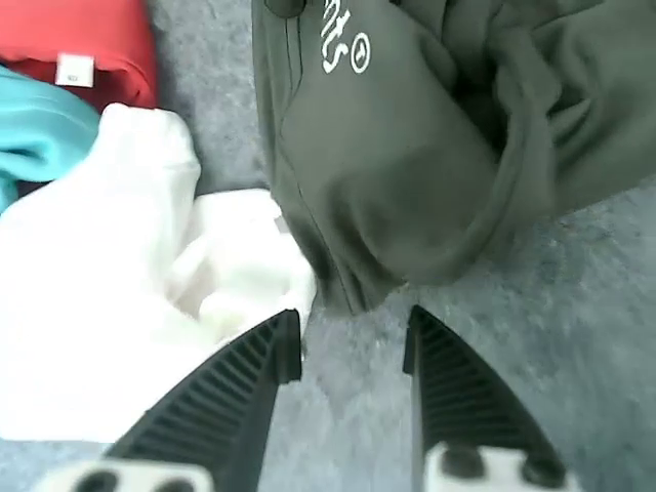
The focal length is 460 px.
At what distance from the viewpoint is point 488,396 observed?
9.6cm

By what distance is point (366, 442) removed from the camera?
0.625 feet

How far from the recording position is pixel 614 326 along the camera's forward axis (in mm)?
172

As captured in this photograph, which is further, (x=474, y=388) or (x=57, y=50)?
(x=57, y=50)

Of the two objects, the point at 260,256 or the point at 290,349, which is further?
the point at 260,256

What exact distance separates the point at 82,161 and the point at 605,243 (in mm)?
199

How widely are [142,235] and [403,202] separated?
0.096m

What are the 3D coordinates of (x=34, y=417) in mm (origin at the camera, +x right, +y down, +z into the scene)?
(-104, 64, 171)

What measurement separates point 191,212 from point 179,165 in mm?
19

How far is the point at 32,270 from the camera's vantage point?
16.6 cm

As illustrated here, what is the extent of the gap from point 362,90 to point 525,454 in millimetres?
103

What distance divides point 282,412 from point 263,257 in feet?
0.220

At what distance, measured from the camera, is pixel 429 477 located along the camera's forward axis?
0.073 metres

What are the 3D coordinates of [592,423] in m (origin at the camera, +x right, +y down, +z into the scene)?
(0.101, 0.067, 0.174)

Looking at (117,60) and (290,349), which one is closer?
(290,349)

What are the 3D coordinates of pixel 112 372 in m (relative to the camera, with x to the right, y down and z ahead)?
(-0.072, 0.045, 0.163)

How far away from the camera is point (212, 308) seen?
6.86 inches

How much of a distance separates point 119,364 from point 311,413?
0.258ft

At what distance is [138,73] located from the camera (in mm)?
192

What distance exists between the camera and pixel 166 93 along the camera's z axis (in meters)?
0.205

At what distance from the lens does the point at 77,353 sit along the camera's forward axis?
16.4 cm
